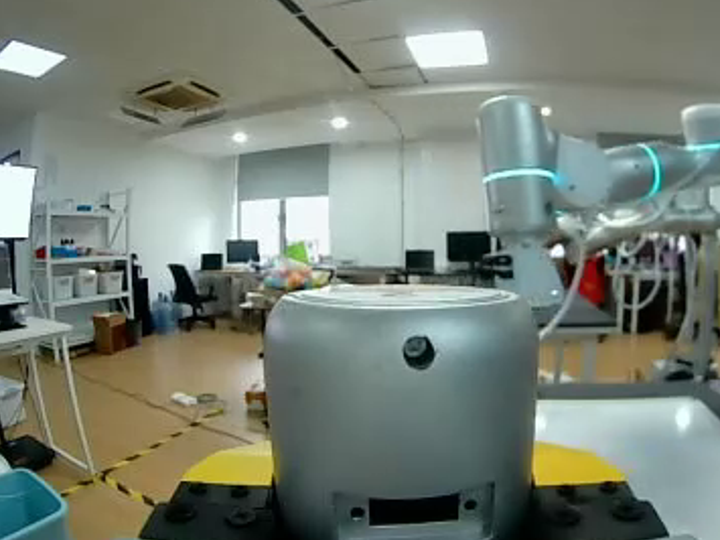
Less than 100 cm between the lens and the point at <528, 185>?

Yes

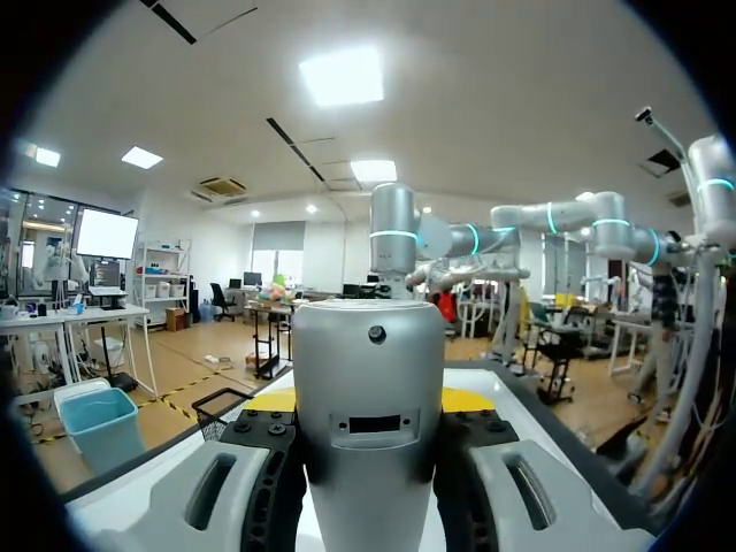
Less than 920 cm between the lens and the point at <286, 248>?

Yes

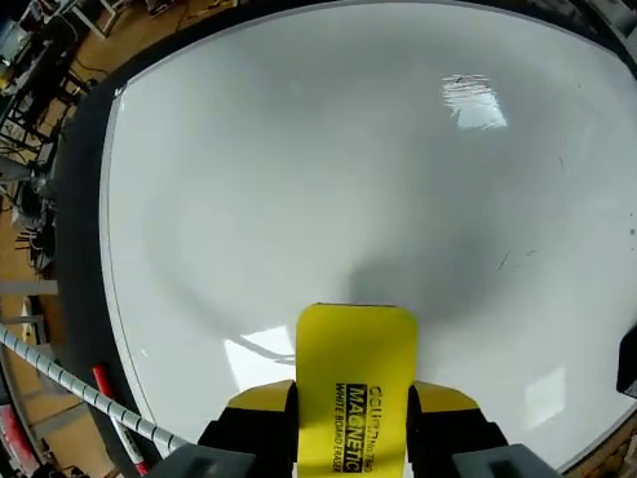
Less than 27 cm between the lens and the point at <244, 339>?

Yes

